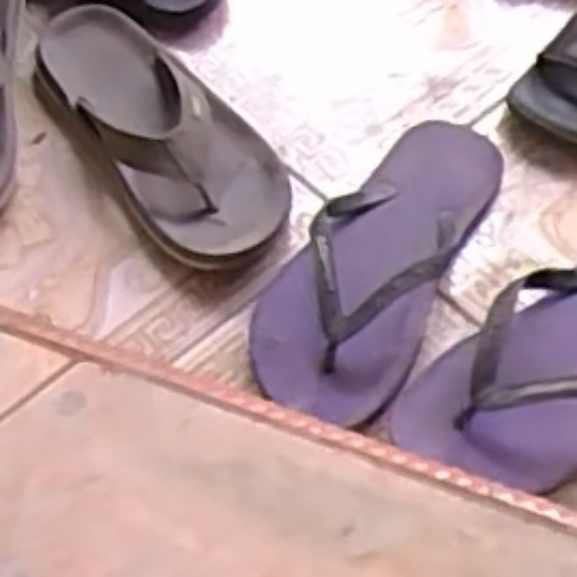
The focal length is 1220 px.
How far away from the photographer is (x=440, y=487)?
70.1 cm

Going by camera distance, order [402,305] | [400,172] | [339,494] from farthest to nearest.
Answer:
[400,172]
[402,305]
[339,494]

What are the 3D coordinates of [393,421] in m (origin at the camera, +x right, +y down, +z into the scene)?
(0.065, 0.082, 0.781)

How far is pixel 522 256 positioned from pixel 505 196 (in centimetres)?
6.0

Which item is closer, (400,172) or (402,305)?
(402,305)

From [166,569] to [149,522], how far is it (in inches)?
1.12

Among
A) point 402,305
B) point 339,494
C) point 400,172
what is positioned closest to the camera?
point 339,494

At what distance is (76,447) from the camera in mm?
712

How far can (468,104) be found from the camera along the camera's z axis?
94.6 centimetres

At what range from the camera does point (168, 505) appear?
69.2 cm

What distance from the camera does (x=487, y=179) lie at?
2.983ft

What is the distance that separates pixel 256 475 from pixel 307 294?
16.6 cm

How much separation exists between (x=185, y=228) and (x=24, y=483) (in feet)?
0.782

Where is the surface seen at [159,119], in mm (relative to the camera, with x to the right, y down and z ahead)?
(-94, -124, 888)

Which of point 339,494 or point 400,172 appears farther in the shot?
point 400,172

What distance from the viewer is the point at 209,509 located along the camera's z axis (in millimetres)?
692

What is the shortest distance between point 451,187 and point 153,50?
0.255 m

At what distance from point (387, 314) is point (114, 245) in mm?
207

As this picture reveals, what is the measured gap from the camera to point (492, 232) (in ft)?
2.926

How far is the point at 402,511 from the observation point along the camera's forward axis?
694 mm

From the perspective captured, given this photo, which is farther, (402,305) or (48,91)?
(48,91)

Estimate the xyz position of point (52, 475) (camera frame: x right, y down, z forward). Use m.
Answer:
(-0.135, 0.106, 0.703)

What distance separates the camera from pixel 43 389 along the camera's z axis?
2.394 ft
